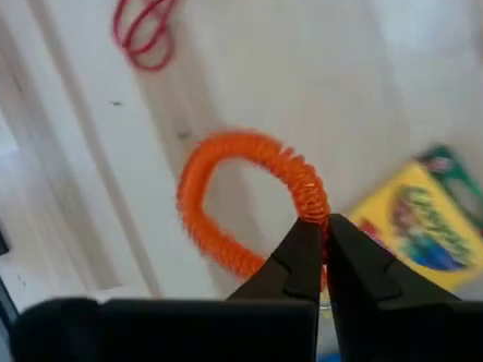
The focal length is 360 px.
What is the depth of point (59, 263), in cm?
22.8
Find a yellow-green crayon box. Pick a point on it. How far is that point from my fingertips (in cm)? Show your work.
Where the fingertips would meet: at (322, 228), depth ≈ 10.9 cm
Yellow-green crayon box: at (410, 216), depth ≈ 18.9 cm
Forward = object depth - fingertip depth = 18.9 - 10.9 = 8.0 cm
Right of the fingertips ≈ 5.5 cm
Down from the fingertips ≈ 0.7 cm
Distance = √(forward² + right² + down²) = √(8.0² + 5.5² + 0.7²) = 9.7 cm
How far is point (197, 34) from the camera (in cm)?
18.9
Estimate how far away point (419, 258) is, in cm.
19.4
